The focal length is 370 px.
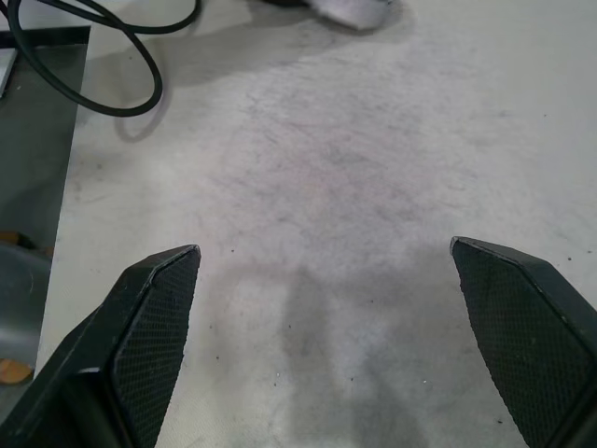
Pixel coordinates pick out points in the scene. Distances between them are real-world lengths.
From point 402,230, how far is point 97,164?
17.9 centimetres

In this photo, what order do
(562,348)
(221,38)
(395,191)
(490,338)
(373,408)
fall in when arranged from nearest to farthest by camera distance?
(562,348), (490,338), (373,408), (395,191), (221,38)

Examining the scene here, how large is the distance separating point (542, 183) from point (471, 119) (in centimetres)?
6.4

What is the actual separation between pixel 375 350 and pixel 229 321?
0.228ft

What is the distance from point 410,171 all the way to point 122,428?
0.207 m

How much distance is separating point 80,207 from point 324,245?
0.133 meters

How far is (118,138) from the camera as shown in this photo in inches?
8.92

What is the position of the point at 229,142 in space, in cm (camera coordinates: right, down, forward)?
(-4.0, -5.1, 23.2)

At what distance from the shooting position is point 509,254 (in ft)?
0.267

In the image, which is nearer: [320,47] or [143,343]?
[143,343]

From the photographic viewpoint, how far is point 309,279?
0.187m

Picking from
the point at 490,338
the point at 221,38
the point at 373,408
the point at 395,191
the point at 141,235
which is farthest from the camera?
the point at 221,38

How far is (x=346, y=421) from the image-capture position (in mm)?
154

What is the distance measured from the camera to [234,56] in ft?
0.914

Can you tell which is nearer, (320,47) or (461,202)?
(461,202)

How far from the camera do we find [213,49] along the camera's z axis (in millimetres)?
281

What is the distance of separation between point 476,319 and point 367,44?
0.269 metres

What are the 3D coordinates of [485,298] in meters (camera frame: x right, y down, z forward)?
(0.045, 0.018, 0.086)

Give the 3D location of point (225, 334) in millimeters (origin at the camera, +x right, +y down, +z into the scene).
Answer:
(-31, 52, 170)

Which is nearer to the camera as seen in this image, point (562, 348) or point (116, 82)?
point (562, 348)

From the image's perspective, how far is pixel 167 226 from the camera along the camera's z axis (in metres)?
0.197

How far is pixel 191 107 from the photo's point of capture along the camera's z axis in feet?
0.807

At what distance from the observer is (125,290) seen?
0.070 metres
